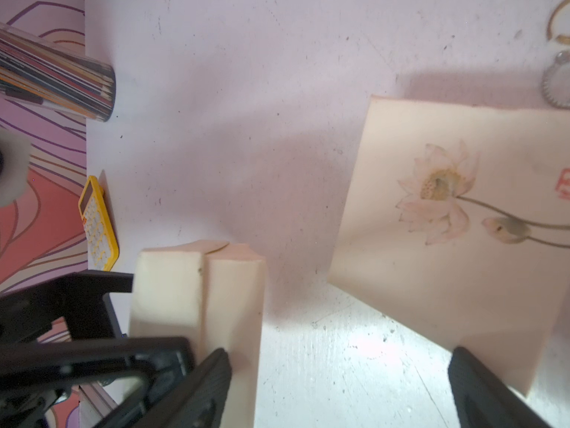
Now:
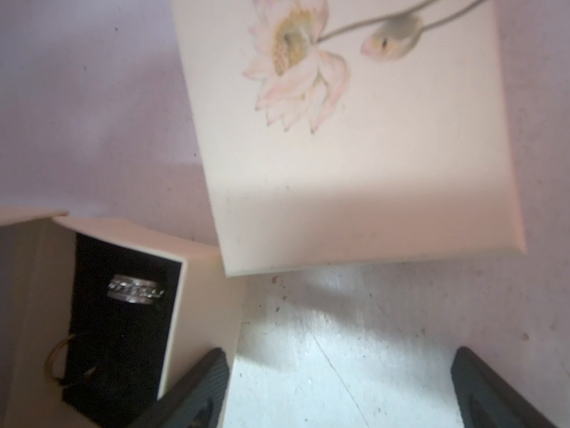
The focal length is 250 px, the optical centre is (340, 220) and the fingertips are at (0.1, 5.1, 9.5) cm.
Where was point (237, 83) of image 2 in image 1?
[391, 183]
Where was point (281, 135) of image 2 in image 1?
[405, 232]
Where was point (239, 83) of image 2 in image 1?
[392, 184]
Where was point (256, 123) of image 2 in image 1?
[392, 214]
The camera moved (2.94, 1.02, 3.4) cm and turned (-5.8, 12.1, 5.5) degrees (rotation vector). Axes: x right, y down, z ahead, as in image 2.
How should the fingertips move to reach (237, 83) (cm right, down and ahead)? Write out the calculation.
Match in image 1: (391, 183)
Lens distortion: small
With the camera's turn undone = (391, 183) rotated by (5.8, -12.1, -5.5) degrees = (333, 155)
Disparity in x = 333 - 237 = 96 px
Pixels from centre = 333 - 340 = -7 px
Depth = (focal length * move right - pixels from centre * move ahead) / disparity = (250 * 2.94 - (-7) * 3.4) / 96 = (735 - (-23.8)) / 96 = 758.8 / 96 = 7.9 cm
Right of the camera: about -3.3 cm
Down from the camera: about -4.0 cm
Offset = (right, down, depth) - fingertips = (-3.3, -4.0, 7.9) - (0.1, 5.1, 9.5) = (-3.4, -9.1, -1.6) cm
Between the fingers? no
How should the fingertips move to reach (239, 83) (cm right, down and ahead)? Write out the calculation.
Match in image 1: (392, 184)
Lens distortion: small
With the camera's turn undone = (392, 184) rotated by (5.8, -12.1, -5.5) degrees = (334, 156)
Disparity in x = 334 - 239 = 95 px
Pixels from centre = 334 - 340 = -6 px
Depth = (focal length * move right - pixels from centre * move ahead) / disparity = (250 * 2.94 - (-6) * 3.4) / 95 = (735 - (-20.4)) / 95 = 755.4 / 95 = 8.0 cm
Right of the camera: about -3.2 cm
Down from the camera: about -4.1 cm
Offset = (right, down, depth) - fingertips = (-3.2, -4.1, 8.0) - (0.1, 5.1, 9.5) = (-3.3, -9.2, -1.5) cm
Between the fingers? no
